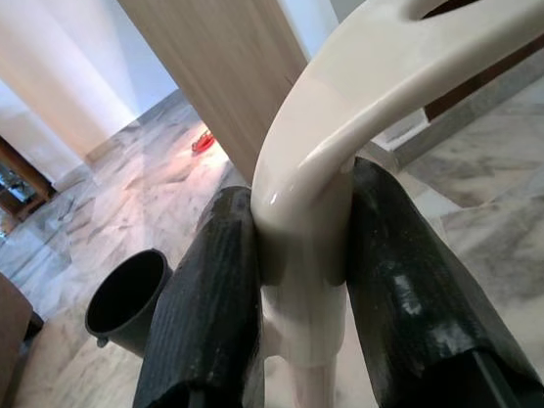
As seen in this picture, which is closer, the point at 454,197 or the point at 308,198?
the point at 308,198

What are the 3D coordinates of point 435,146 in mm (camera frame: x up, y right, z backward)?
(181, 512, -1249)

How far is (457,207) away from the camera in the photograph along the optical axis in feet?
3.401

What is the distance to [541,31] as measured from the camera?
0.074 meters

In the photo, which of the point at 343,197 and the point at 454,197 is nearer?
the point at 343,197

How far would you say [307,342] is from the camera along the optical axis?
10.4cm

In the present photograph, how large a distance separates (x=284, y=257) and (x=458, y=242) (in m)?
0.994

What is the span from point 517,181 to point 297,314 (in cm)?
109.8

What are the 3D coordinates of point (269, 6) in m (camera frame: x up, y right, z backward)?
(0.662, -0.008, -1.327)

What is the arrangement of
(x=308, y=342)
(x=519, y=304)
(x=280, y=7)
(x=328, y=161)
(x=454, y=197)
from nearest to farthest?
(x=328, y=161) < (x=308, y=342) < (x=519, y=304) < (x=454, y=197) < (x=280, y=7)

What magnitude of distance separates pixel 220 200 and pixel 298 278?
0.024 m

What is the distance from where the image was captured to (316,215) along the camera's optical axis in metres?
0.070

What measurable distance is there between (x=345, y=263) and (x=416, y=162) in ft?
4.094

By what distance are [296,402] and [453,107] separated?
1.254m

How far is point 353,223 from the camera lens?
7.7cm

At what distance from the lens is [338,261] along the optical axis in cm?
8.1

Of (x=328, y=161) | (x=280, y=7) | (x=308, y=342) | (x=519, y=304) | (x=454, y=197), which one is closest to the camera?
(x=328, y=161)

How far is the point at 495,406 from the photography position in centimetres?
6.9

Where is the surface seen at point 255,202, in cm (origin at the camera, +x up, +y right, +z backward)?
(0.0, -0.3, -7.7)

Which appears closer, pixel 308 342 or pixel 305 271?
pixel 305 271

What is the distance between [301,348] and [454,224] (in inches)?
39.58

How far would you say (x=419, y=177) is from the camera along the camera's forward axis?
1.193 metres

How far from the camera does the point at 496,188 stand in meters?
1.019
